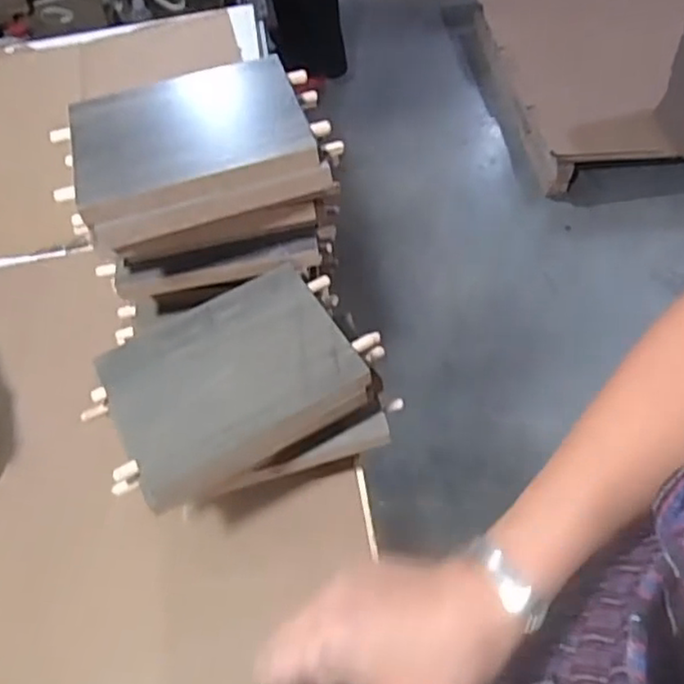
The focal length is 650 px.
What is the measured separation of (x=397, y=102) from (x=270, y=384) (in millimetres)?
2012

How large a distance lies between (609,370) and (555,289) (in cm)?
28.6

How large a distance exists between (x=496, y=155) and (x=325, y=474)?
1832 millimetres

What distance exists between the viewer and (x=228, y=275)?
1.637 ft

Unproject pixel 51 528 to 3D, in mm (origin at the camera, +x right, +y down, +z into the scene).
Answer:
(-230, 147, 521)

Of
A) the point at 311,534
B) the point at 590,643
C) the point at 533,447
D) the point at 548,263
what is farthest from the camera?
the point at 548,263

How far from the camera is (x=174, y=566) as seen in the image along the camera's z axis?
493 millimetres

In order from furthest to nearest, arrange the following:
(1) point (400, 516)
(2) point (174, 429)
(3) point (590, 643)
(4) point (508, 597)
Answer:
(1) point (400, 516) > (2) point (174, 429) > (3) point (590, 643) > (4) point (508, 597)

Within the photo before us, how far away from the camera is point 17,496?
0.537 metres

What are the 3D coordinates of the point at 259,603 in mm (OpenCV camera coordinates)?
(-59, 188, 467)

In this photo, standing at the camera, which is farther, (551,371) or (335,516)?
(551,371)

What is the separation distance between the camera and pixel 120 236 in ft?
1.384

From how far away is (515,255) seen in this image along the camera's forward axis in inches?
72.31

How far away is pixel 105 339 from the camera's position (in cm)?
76.2

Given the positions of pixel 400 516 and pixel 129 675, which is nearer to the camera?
pixel 129 675

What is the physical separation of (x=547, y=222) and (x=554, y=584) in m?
1.741

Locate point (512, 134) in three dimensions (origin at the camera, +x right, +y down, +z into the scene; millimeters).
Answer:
(627, -762, 2380)

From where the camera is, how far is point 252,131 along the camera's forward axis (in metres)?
0.436

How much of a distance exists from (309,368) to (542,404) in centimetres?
118.7

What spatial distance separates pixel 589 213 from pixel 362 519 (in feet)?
5.479

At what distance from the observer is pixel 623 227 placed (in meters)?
1.885

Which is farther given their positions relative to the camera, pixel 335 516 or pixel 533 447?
pixel 533 447

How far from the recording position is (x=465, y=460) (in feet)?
4.452
